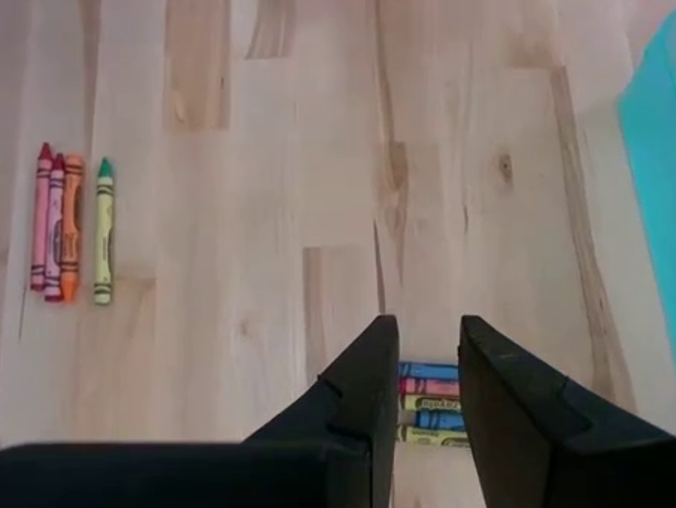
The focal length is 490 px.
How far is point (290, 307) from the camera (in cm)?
28.4
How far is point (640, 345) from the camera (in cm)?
28.1
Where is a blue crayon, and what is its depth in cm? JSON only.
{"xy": [415, 369], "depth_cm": 27.1}
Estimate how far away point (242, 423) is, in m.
0.271
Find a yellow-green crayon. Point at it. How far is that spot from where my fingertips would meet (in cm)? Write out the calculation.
Where the fingertips would meet: at (438, 343), depth ≈ 10.9 cm
Yellow-green crayon: at (103, 184), depth ≈ 29.3 cm
Forward = object depth - fingertip depth = 29.3 - 10.9 = 18.4 cm
Right of the fingertips ≈ -18.5 cm
Down from the fingertips ≈ -6.5 cm
Total distance = √(forward² + right² + down²) = √(18.4² + (-18.5)² + (-6.5)²) = 26.9 cm
